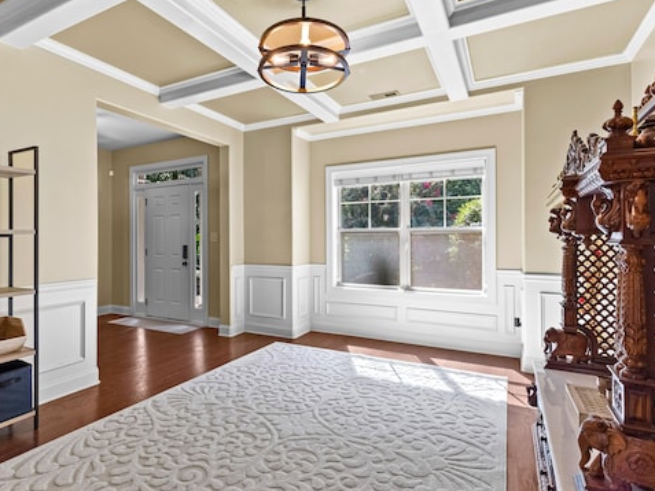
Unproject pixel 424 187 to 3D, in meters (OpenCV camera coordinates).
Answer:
(1.16, -0.71, 5.03)

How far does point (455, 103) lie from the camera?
4.29 m

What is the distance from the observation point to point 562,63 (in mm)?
3577

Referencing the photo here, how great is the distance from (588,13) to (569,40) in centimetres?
37

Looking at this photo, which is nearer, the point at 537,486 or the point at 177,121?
the point at 537,486

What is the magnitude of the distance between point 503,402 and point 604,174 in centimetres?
264

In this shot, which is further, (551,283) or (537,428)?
(551,283)

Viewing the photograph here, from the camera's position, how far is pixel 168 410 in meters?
2.82

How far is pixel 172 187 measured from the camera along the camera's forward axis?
5892 millimetres

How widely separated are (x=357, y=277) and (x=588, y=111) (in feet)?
9.77

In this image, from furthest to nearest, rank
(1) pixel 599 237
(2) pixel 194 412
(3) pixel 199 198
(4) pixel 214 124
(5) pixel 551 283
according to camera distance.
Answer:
1. (3) pixel 199 198
2. (4) pixel 214 124
3. (5) pixel 551 283
4. (2) pixel 194 412
5. (1) pixel 599 237

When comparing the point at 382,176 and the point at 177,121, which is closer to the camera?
the point at 177,121

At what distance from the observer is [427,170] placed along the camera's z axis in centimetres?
492

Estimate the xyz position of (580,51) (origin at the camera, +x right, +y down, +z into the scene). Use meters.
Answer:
(1.97, -1.53, 3.37)

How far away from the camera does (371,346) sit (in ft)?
15.5

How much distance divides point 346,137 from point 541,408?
411 cm

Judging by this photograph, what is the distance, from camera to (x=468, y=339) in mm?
4657

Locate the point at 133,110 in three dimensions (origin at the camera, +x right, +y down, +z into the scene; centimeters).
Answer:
(-183, -127, 362)

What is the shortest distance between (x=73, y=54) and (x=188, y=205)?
2.91 meters

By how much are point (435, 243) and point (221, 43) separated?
3325 mm

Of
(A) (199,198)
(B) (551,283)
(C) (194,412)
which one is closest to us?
(C) (194,412)

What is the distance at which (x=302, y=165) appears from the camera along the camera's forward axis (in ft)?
17.5

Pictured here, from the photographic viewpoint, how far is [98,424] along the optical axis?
2580mm
